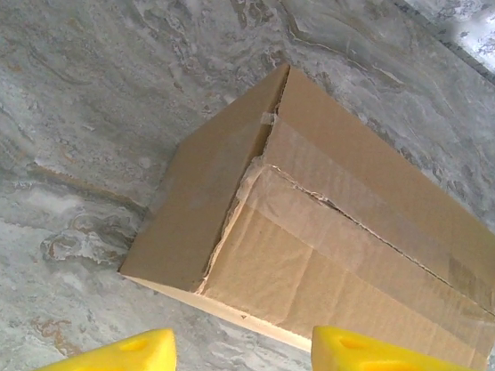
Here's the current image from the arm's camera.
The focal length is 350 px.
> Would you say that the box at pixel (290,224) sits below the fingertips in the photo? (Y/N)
N
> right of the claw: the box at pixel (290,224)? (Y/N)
Y
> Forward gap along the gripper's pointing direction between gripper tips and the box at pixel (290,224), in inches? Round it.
about 3 inches
